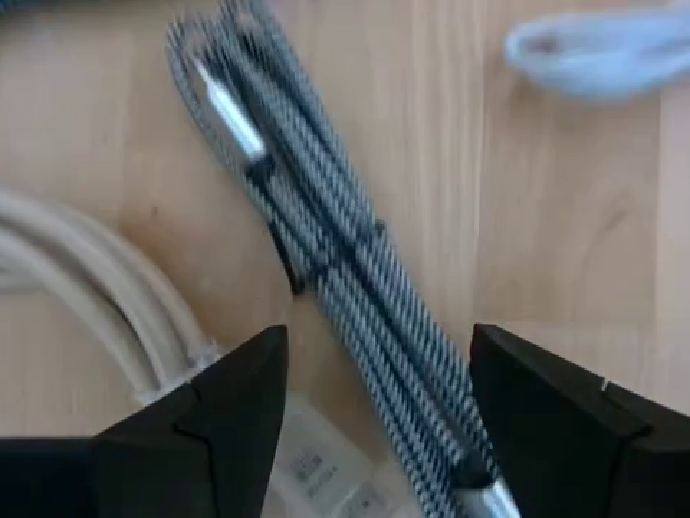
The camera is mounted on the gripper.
Is the beige coil near (28,274) more than 4 centimeters from where the picture was taken? Answer: yes
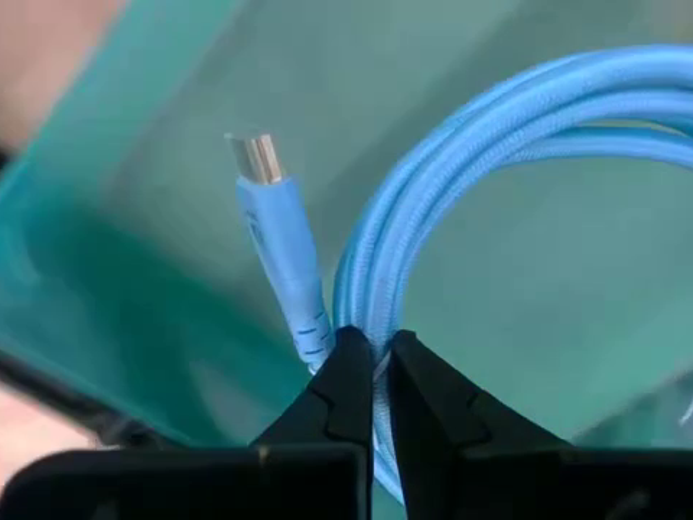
Is the point at (500,360) more than 30 centimeters from where the picture was taken? Answer: no
